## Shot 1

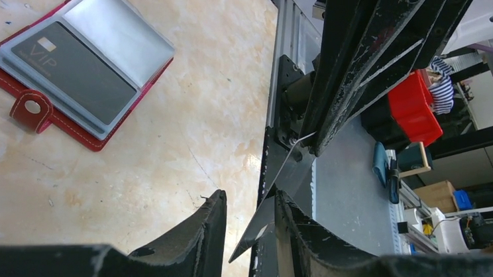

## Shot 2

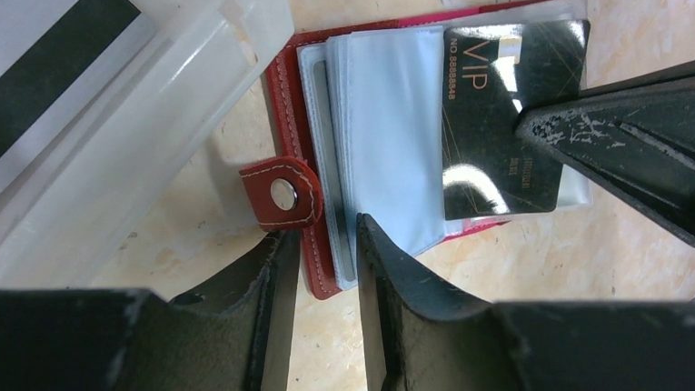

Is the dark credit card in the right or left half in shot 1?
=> left
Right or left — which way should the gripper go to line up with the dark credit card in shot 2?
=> right
